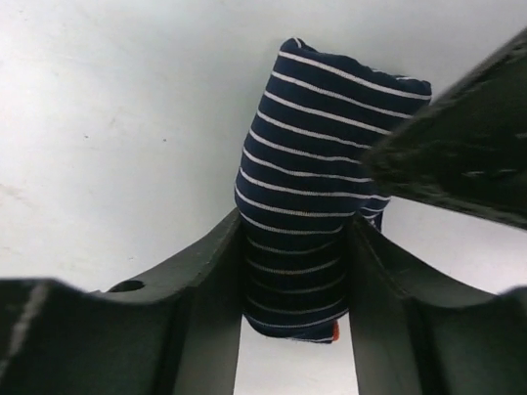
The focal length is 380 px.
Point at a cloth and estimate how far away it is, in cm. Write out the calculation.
Position in the image: (327, 107)
Endpoints: (257, 331), (358, 64)
Size in pixels = √((358 - 257)² + (331 - 64)²) = 285 px
Physical size ≈ 9.3 cm
Distance from the camera = focal length · physical size / size in pixels = 380 · 9.3 / 285 = 12.4 cm
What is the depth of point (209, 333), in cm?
7.7
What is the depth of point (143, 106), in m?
0.131
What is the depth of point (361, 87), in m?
0.118
